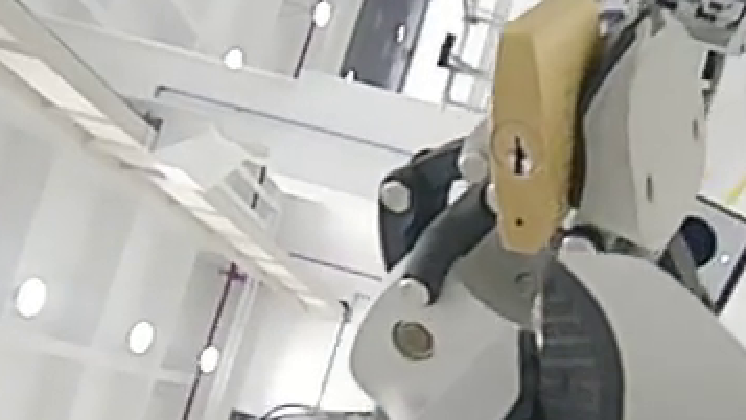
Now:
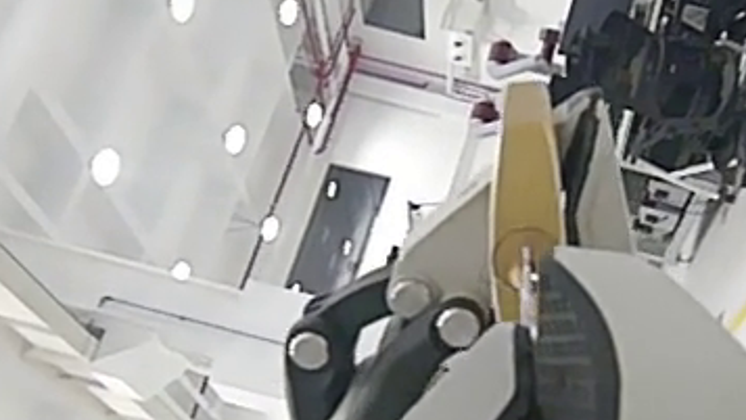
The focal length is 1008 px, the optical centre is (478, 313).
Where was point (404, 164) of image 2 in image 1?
out of view
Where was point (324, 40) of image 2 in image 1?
out of view
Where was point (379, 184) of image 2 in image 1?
out of view
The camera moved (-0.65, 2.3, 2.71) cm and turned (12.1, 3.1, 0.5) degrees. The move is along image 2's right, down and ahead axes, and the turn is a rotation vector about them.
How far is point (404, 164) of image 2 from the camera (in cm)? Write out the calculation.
In image 1: out of view, so can't triangulate
Estimated depth ~ 764.6 cm
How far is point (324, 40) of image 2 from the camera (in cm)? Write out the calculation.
In image 1: out of view, so can't triangulate
Estimated depth ~ 773.8 cm
